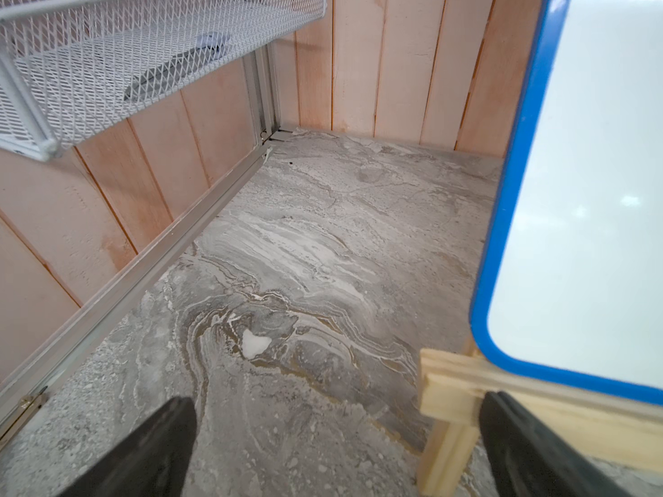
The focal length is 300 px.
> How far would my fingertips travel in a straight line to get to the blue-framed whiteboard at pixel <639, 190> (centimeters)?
10.6
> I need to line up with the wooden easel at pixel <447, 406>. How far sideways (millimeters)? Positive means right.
37
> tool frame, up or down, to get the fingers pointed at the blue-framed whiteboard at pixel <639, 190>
up
